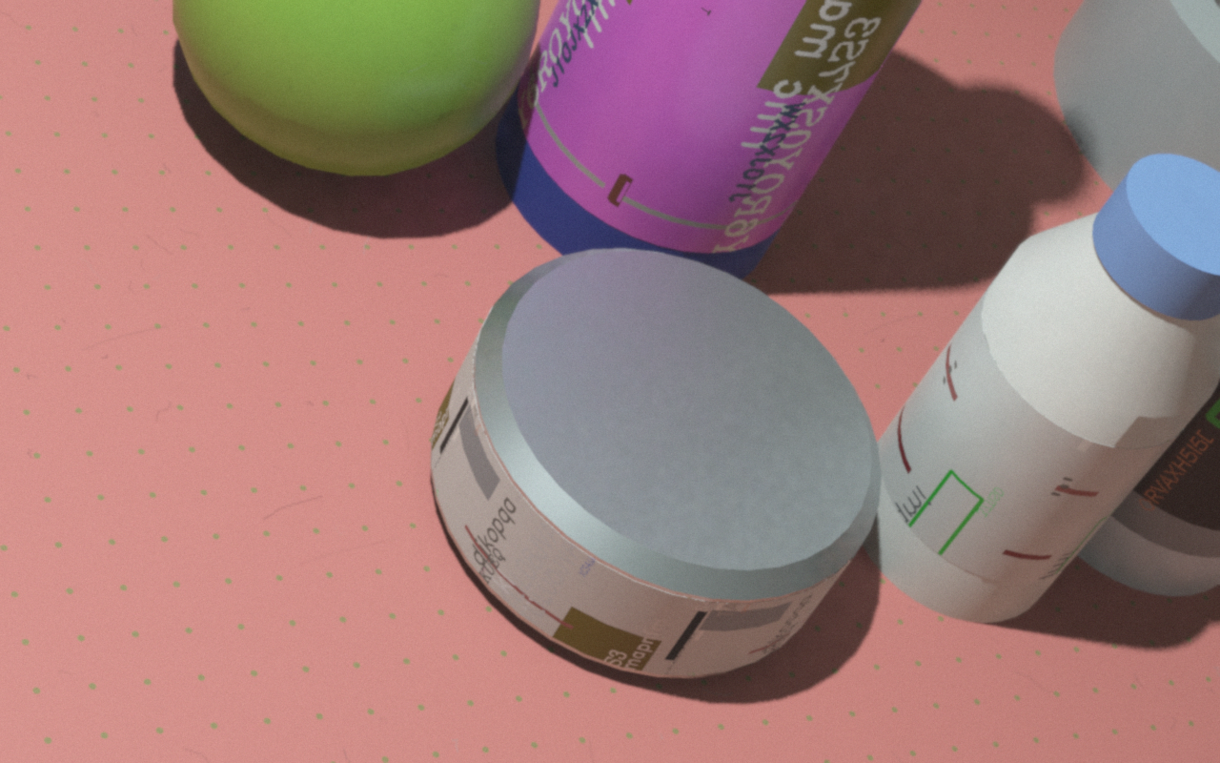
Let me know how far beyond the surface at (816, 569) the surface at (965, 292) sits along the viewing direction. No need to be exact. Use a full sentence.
The difference in camera distance, the surface at (965, 292) minus the surface at (816, 569), is 12cm.
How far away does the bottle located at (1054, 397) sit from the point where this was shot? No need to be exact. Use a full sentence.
Looking through the camera, the bottle located at (1054, 397) is about 52cm away.
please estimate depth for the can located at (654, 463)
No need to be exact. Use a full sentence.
Along the camera's viewing axis, the can located at (654, 463) is 52cm out.
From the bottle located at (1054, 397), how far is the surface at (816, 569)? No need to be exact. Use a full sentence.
The Euclidean distance from the bottle located at (1054, 397) to the surface at (816, 569) measures 6cm.
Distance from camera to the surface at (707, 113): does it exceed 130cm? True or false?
false
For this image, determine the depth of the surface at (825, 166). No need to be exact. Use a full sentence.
The estimated depth of the surface at (825, 166) from the camera is 64cm.
